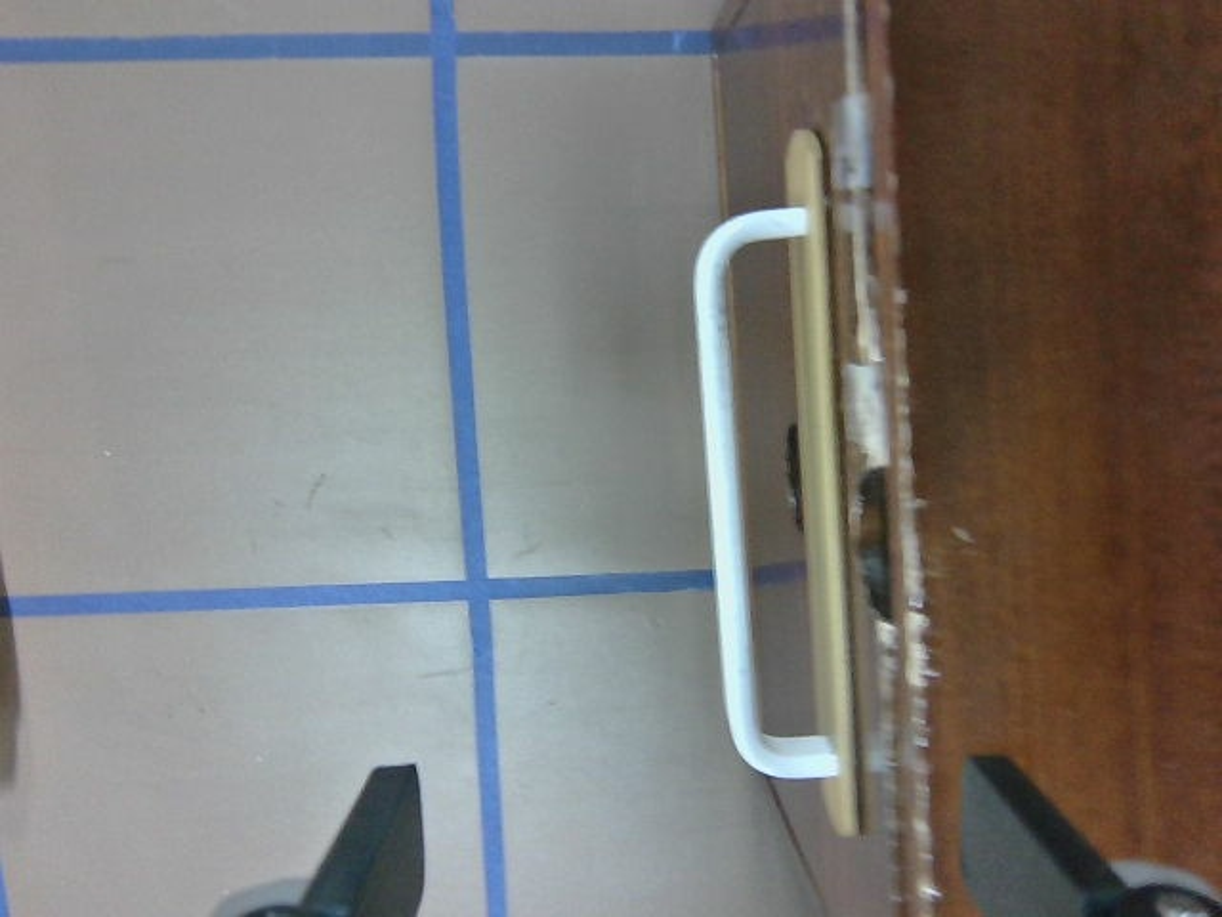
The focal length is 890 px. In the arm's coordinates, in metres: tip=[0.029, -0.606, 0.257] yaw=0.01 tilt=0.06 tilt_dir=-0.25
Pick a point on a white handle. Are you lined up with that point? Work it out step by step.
White handle: at (783, 755)
Where the gripper would land: (612, 513)
Gap right in the image ≈ 0.044 m
Gap up in the image ≈ -0.046 m
Image right, in the arm's axes = (cos(yaw), sin(yaw)) = (cos(0.01), sin(0.01)) = (1.000, 0.010)
Image up, in the arm's axes = (-sin(yaw), cos(yaw)) = (-0.010, 1.000)
Move = gap right × image right + gap up × image up = 0.044 × (1.000, 0.010) + (-0.046) × (-0.010, 1.000) = (0.044, -0.046) m
Goal = tip + move = (0.029, -0.606) + (0.044, -0.046) = (0.073, -0.652) m
Distance to move = √(0.044² + (-0.046)²) = 0.064 m
Lined up (within 0.02 m)? 0.064 ≥ 0.02, so no
